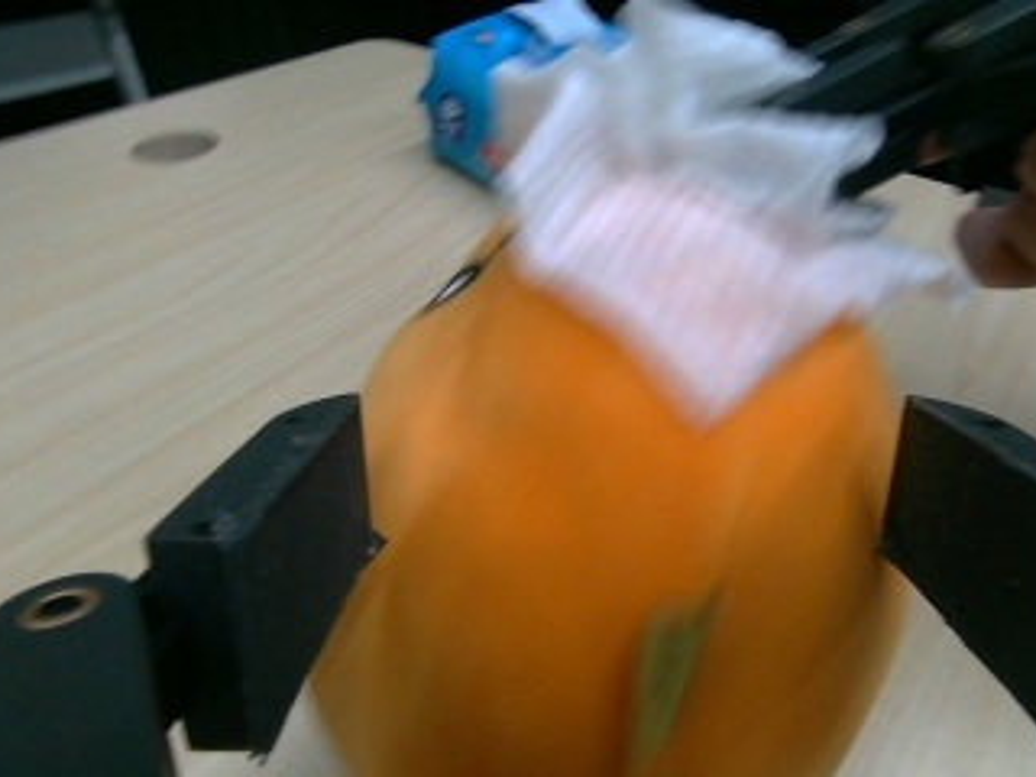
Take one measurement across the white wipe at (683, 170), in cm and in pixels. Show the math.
Actual span: about 5.9 cm
Opposite edges: (616, 51), (789, 355)
Span in the image = sqrt((789 - 616)^2 + (355 - 51)^2) = 350 px
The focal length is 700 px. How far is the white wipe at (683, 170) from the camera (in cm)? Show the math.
Distance from the camera = focal length * actual span / span in the image = 700 * 5.9 / 350 = 11.8 cm
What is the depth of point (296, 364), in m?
0.272
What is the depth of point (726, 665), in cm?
10.3
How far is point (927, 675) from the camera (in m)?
0.183
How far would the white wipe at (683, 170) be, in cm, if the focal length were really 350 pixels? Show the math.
Distance from the camera = focal length * actual span / span in the image = 350 * 5.9 / 350 = 5.9 cm
